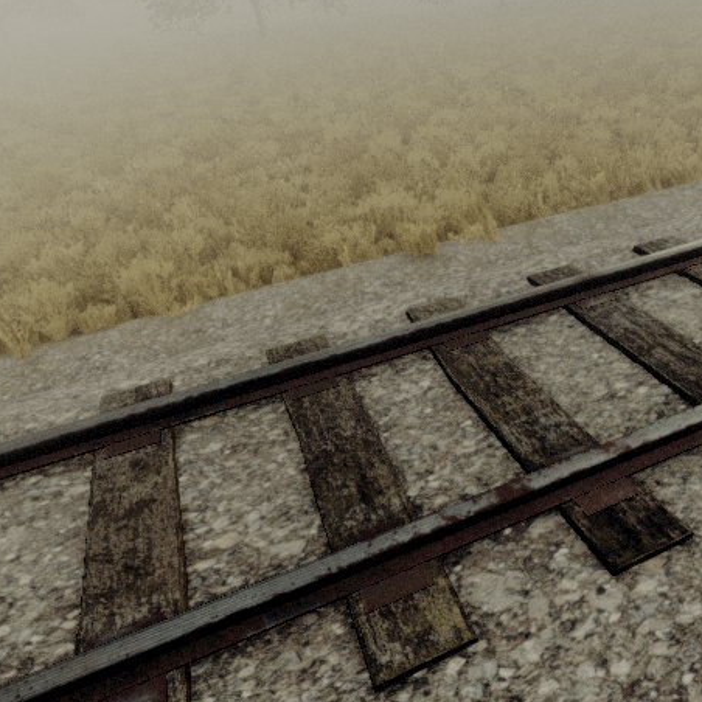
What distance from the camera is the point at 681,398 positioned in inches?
125

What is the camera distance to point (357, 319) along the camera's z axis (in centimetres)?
432

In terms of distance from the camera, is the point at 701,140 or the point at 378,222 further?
the point at 701,140

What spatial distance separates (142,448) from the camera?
3346 mm

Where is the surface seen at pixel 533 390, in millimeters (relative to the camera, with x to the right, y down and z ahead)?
(1246, 262, 3309)

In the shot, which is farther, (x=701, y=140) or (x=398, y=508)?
(x=701, y=140)

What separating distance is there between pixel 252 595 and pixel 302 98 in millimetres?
13177

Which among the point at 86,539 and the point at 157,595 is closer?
the point at 157,595

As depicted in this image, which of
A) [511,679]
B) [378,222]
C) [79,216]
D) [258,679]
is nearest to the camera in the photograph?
[511,679]

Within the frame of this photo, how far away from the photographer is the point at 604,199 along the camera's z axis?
6.30 metres

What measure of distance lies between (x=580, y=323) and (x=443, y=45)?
19.2 meters

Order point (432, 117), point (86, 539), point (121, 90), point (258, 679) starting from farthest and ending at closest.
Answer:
point (121, 90) → point (432, 117) → point (86, 539) → point (258, 679)

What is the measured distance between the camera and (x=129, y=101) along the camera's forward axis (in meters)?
15.2

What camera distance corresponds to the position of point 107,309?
525 centimetres

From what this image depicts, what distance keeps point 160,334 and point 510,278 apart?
3305mm

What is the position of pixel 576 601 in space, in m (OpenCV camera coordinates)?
(1.06, 1.16, 2.30)

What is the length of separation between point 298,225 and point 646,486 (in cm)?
489

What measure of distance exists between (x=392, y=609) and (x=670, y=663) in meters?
1.21

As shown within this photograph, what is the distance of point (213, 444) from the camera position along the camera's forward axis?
336cm

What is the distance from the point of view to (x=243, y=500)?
2.98 metres

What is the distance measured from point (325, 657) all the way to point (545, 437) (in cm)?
170

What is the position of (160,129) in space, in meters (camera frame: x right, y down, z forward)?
(-4.38, -5.18, 11.66)

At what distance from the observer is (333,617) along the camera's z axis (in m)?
2.40
